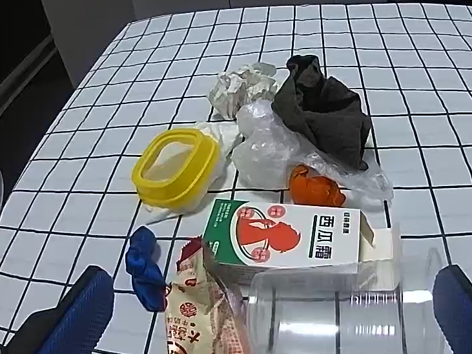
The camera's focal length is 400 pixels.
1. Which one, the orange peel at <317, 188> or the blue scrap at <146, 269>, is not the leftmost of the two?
the orange peel
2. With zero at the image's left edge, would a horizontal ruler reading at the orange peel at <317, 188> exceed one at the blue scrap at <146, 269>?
yes
